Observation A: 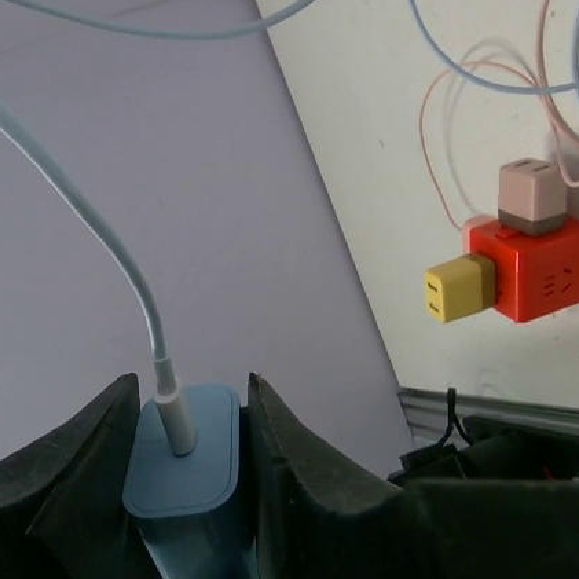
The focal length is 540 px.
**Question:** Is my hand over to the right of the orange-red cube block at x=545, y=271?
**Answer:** No.

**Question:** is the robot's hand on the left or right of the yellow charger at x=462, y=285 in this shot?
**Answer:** Left.

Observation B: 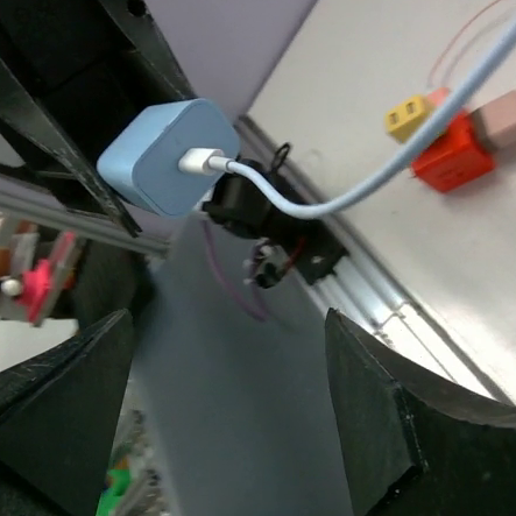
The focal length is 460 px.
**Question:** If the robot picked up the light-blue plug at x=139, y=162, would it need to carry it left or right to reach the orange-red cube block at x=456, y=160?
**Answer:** Right.

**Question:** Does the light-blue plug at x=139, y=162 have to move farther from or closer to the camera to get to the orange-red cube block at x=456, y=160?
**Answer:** Farther.

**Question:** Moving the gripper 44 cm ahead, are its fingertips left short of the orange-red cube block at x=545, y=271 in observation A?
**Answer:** No.

